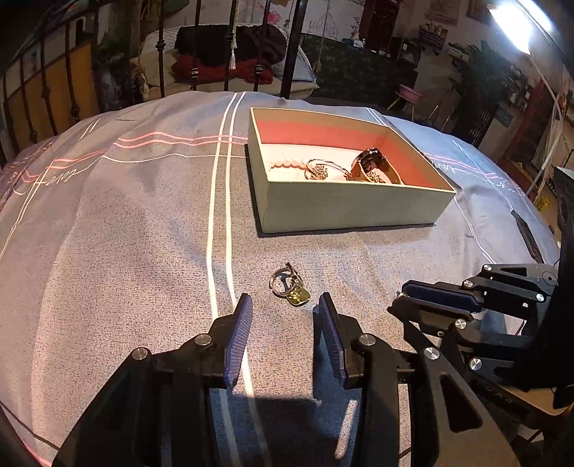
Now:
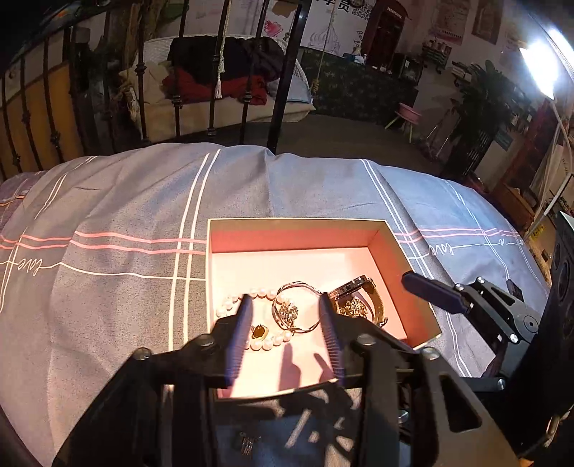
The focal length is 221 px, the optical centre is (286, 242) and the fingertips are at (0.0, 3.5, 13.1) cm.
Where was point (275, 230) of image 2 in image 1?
[304, 122]
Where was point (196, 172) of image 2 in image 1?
[229, 101]
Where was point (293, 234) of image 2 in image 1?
[318, 127]
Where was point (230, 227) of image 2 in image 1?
[269, 115]
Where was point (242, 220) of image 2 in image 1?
[278, 110]
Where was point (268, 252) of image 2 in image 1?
[297, 144]
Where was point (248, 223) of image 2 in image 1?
[283, 113]
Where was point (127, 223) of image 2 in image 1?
[171, 127]
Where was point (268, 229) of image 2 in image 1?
[299, 120]
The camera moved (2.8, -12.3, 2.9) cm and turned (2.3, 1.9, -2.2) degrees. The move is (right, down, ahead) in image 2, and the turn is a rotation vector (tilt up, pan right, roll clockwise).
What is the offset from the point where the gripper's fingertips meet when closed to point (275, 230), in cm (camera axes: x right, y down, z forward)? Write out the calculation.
In image 1: (304, 122)
Lens distortion: too large to triangulate
Depth ≈ 21.6 cm
Right of the camera = (x - centre x) * depth / focal length = (275 - 286) * 21.6 / 221 = -1.1 cm
Down from the camera = (y - centre y) * depth / focal length = (230 - 242) * 21.6 / 221 = -1.2 cm
Offset = (right, down, depth) - fingertips = (-1.1, -1.2, 21.6) - (0.0, 3.5, 13.1) = (-1.1, -4.7, 8.5) cm
Would the fingertips close on that exact spot? no
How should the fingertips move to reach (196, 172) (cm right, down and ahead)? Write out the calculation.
In image 1: (229, 101)
Lens distortion: too large to triangulate
Depth ≈ 27.8 cm
Right of the camera ≈ -12.5 cm
Down from the camera ≈ -9.7 cm
Offset = (right, down, depth) - fingertips = (-12.5, -9.7, 27.8) - (0.0, 3.5, 13.1) = (-12.5, -13.2, 14.7) cm
Would the fingertips close on that exact spot? no
